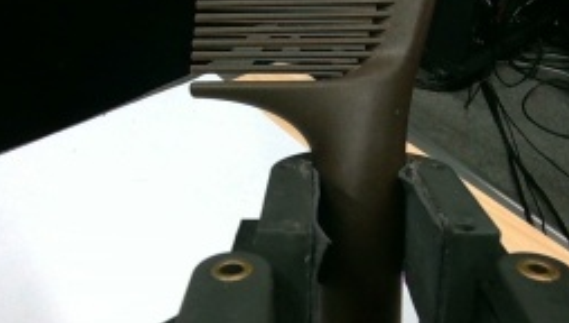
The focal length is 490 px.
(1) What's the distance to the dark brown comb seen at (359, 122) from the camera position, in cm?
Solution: 8.5cm
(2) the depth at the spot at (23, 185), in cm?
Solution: 40.9cm
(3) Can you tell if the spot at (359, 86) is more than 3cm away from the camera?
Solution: Yes
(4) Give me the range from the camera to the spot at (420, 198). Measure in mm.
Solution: 81mm
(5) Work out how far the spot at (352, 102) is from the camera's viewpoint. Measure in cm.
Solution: 8.5cm
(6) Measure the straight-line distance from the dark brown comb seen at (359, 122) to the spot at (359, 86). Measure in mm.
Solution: 6mm
